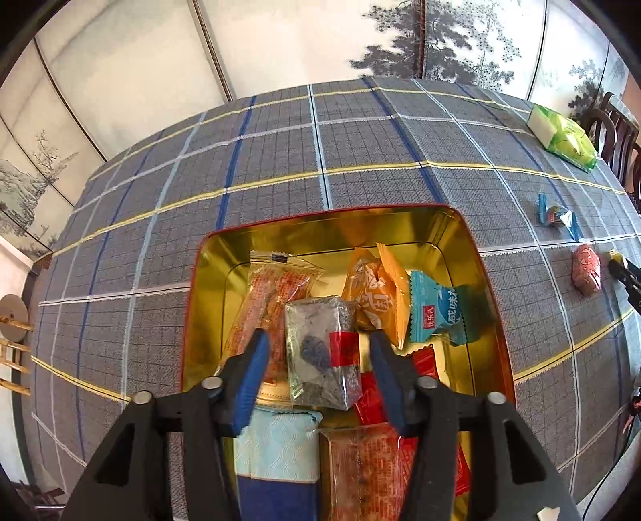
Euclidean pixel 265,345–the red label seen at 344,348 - 0.042m.
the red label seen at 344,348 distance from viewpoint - 0.123m.
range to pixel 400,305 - 0.131m.
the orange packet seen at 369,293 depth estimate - 0.139m.
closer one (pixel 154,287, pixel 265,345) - Pixel 265,345.
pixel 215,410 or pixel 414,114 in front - Pixel 215,410.
